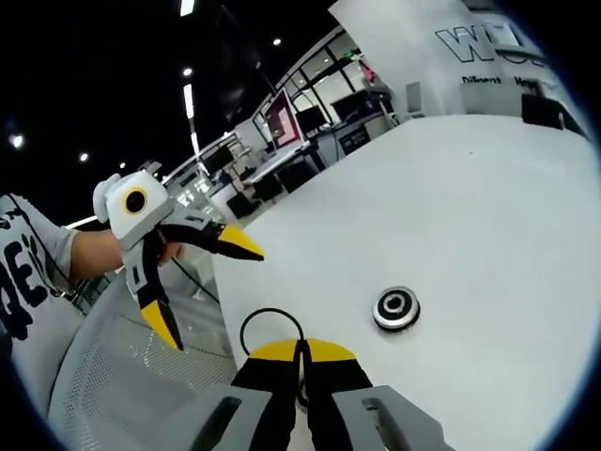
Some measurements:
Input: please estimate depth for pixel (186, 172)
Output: 409.4 centimetres
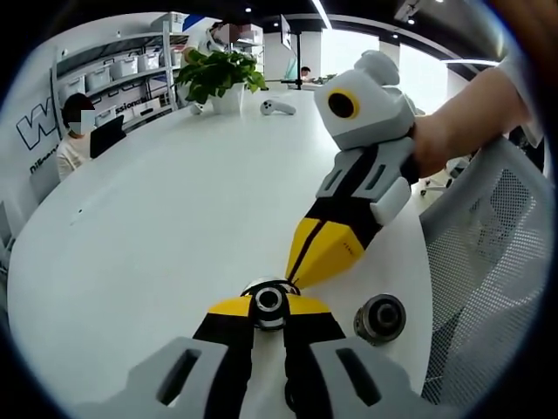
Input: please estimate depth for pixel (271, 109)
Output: 59.5 centimetres
